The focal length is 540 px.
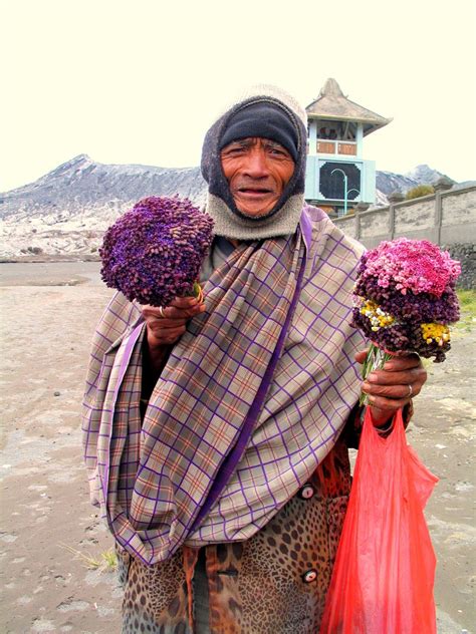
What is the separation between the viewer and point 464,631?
262cm

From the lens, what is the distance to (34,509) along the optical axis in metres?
3.87

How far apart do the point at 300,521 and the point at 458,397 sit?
4841 mm

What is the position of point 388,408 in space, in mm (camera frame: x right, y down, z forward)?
(396, 242, 1416)

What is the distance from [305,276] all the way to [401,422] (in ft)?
1.68

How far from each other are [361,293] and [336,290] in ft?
0.84

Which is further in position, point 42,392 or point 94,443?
point 42,392

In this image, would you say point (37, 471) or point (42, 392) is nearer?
point (37, 471)

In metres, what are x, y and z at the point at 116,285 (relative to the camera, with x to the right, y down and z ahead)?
(-0.31, -0.08, 1.39)

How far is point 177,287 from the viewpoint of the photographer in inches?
51.5

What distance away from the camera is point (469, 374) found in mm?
6676

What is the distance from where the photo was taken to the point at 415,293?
4.16 feet

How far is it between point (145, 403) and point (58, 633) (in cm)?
181

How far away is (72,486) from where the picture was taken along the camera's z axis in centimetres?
420

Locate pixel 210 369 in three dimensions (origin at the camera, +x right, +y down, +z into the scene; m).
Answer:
(-0.08, 0.15, 1.52)

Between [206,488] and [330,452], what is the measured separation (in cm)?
42

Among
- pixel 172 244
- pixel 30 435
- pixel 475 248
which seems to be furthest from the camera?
pixel 475 248

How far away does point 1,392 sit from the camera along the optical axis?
6523 millimetres

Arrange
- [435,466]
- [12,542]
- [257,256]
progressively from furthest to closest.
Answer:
[435,466]
[12,542]
[257,256]

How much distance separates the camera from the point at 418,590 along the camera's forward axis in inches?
61.3

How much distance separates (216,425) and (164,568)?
1.48 ft

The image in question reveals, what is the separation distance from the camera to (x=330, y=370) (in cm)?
154

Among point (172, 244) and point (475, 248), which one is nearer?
point (172, 244)
